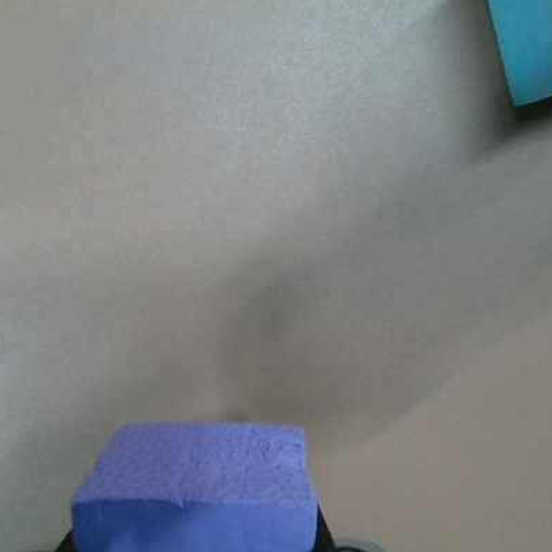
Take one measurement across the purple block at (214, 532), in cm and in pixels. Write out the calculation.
Real size ≈ 5.5 cm
Edge pixels: (74, 532), (314, 532)
Apparent size = 314 − 74 = 240 px
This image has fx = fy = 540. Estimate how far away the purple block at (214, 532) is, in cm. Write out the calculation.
Depth = focal length × real size / apparent size = 540 × 5.5 / 240 = 12.4 cm
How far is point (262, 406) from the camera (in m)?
0.239
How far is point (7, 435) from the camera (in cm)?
23.5
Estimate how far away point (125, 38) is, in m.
0.208
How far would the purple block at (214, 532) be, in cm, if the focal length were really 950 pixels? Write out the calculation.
Depth = focal length × real size / apparent size = 950 × 5.5 / 240 = 21.8 cm
